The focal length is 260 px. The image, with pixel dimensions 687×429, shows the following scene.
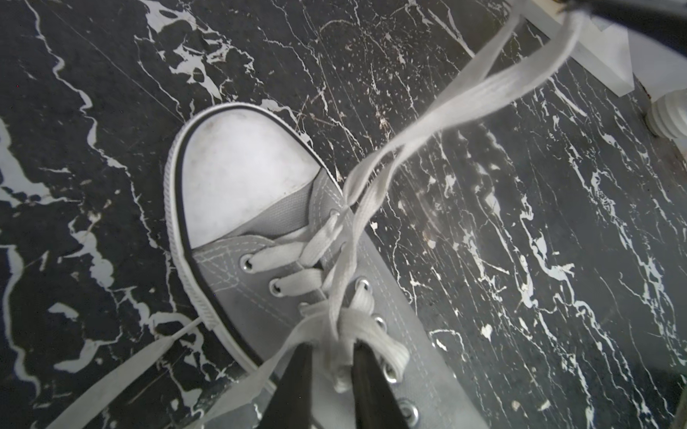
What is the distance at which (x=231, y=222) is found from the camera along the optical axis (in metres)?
0.11

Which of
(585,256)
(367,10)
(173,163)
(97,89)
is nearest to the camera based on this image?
(173,163)

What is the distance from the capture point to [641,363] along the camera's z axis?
0.26 meters

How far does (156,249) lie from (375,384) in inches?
4.78

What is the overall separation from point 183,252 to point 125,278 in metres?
0.04

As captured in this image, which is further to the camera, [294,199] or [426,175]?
[426,175]

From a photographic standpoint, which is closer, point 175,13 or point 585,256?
point 175,13

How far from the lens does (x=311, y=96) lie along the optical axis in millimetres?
184

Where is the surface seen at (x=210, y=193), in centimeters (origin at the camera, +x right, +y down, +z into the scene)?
(-5.7, -0.8, 10.9)

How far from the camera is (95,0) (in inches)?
5.63

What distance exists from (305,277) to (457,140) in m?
0.19

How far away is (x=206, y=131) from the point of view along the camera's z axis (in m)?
0.11

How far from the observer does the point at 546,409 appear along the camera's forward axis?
7.99 inches

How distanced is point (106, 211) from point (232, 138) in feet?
0.25

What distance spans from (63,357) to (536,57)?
0.21m

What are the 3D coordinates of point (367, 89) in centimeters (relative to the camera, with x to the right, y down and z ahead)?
(1.8, -9.3, 20.5)

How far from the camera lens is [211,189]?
0.11 meters

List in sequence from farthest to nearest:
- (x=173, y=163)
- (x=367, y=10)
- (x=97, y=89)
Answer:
1. (x=367, y=10)
2. (x=97, y=89)
3. (x=173, y=163)

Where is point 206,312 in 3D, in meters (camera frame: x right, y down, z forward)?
(-0.060, 0.040, 0.113)

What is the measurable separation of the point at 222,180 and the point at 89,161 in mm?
78

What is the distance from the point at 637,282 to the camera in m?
0.29

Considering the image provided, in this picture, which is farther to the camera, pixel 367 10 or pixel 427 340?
pixel 367 10

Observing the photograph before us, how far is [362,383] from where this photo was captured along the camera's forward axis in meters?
0.08
